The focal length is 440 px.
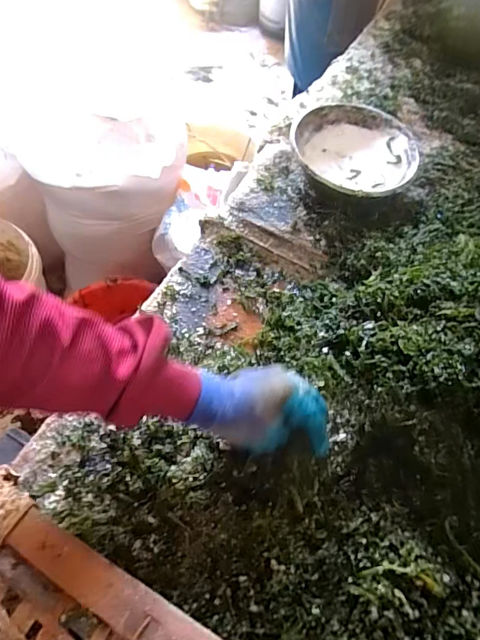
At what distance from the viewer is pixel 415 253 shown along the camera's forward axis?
1.888 ft

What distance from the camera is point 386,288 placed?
0.539 metres

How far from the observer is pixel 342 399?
19.28 inches

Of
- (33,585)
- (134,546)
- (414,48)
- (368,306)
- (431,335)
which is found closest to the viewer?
(33,585)

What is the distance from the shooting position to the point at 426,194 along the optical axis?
0.693 meters

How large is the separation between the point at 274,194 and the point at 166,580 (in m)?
0.523

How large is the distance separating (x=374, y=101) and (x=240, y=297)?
0.485 metres

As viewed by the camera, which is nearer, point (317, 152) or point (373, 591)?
point (373, 591)

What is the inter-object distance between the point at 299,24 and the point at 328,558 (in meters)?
1.444

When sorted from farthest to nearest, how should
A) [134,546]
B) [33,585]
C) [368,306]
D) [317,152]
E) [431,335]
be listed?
1. [317,152]
2. [368,306]
3. [431,335]
4. [134,546]
5. [33,585]

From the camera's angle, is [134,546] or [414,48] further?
[414,48]

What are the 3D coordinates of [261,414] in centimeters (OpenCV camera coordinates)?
(1.9, 8.6, 39.7)

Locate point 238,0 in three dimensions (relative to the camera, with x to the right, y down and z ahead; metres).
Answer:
(-0.009, -1.612, 2.200)

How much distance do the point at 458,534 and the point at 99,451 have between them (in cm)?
37.2

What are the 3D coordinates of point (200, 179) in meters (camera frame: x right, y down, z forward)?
(-0.116, -0.416, 1.288)

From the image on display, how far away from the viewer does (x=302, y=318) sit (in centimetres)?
56.2

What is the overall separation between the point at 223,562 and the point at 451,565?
0.219m

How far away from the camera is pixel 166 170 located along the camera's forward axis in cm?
103.4

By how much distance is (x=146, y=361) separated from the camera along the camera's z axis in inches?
14.49

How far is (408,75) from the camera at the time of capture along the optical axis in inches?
32.82

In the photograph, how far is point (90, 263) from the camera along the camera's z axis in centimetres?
124.9

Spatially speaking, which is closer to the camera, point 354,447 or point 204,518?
point 204,518

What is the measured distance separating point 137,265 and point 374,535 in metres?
0.987
